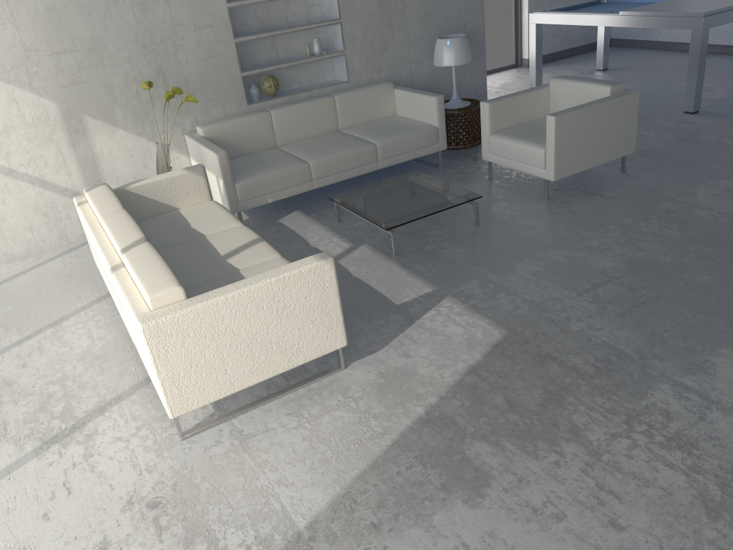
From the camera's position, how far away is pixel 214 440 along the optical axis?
2.59 m

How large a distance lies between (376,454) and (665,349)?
4.45ft

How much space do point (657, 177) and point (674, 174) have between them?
13cm

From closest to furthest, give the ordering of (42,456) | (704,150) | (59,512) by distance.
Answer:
(59,512) < (42,456) < (704,150)

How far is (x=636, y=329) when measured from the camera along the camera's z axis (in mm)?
2904

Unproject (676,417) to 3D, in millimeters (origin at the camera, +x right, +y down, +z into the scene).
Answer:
(1161, 533, 2380)

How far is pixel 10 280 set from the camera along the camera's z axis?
4.29m

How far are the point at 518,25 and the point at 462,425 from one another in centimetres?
718

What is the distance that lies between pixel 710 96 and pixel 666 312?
418 cm

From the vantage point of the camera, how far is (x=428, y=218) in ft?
14.2

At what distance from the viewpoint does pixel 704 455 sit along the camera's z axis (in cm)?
220

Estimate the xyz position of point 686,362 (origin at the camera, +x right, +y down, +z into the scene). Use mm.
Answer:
(1339, 366, 2653)

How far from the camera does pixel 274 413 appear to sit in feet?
8.82

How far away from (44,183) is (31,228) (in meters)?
0.34

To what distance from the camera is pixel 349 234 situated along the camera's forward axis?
427 centimetres

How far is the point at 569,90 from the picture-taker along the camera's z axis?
4.62 metres

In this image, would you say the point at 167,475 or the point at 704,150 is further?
the point at 704,150

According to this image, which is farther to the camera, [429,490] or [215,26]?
[215,26]

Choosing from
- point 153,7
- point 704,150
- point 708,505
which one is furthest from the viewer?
point 704,150

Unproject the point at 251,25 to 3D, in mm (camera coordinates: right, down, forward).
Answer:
(-921, -1999, 5087)

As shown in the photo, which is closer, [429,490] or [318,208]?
[429,490]

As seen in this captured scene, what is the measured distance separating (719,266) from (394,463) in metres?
2.13

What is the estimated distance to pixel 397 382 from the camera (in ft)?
9.09
